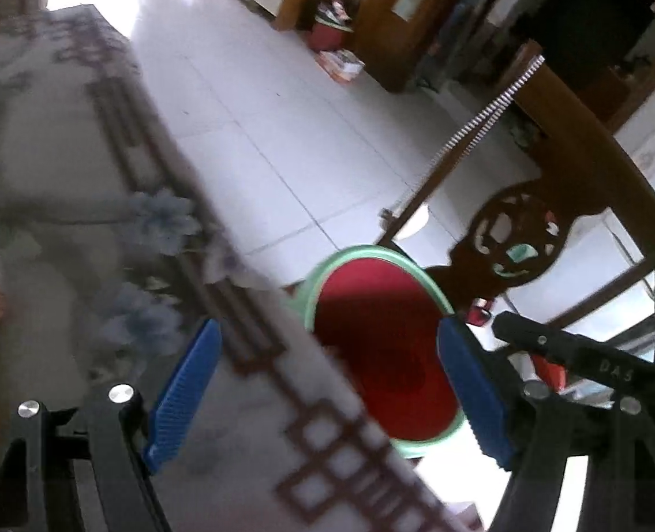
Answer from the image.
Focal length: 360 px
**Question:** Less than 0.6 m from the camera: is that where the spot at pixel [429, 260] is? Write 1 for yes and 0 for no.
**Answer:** 0

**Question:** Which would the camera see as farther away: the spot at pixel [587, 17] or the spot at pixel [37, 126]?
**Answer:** The spot at pixel [587, 17] is more distant.

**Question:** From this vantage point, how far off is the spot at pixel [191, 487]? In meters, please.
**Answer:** I'd say 0.18 m.

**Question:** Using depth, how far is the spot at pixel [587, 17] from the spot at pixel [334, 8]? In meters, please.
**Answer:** roughly 2.48 m

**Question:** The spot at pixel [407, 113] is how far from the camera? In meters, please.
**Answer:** I'd estimate 2.05 m.

